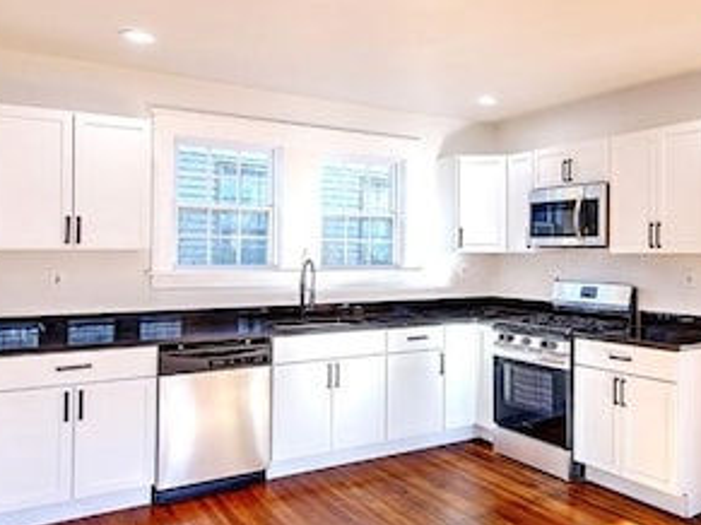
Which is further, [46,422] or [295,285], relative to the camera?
[295,285]

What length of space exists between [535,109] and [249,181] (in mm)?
2234

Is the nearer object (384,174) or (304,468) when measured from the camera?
(304,468)

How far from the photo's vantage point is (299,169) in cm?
495

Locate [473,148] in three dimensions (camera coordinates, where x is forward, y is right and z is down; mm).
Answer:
(5544, 1090, -991)

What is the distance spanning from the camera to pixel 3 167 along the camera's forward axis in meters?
4.03

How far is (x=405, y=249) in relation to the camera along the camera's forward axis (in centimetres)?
538

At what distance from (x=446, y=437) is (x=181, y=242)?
232cm

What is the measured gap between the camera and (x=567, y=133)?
4.78 metres

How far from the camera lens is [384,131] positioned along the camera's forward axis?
5.24 metres

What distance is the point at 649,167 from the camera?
3.75m

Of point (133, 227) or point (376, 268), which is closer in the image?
point (133, 227)

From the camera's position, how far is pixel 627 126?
421cm

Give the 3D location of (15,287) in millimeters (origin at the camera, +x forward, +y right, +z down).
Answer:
(4368, -1841, 134)

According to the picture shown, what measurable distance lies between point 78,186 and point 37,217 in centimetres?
26

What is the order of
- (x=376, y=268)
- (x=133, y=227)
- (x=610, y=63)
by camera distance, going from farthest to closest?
(x=376, y=268) > (x=133, y=227) > (x=610, y=63)

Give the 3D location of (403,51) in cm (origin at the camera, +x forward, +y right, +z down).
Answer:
(367, 32, -118)

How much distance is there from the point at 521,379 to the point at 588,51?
2.20 metres

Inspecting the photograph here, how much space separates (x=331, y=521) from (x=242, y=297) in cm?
180

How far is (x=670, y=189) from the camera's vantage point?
360cm

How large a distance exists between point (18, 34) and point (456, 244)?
10.1ft

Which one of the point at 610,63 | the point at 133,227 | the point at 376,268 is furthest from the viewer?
the point at 376,268

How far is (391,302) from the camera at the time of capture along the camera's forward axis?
17.6 ft
